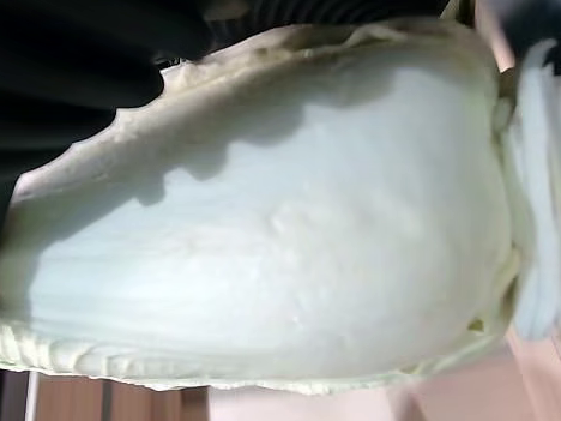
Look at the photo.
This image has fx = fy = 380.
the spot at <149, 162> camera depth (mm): 106
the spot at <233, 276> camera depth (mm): 99
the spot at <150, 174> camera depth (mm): 106
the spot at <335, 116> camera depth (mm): 93
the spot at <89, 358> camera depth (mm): 107
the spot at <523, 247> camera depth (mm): 92
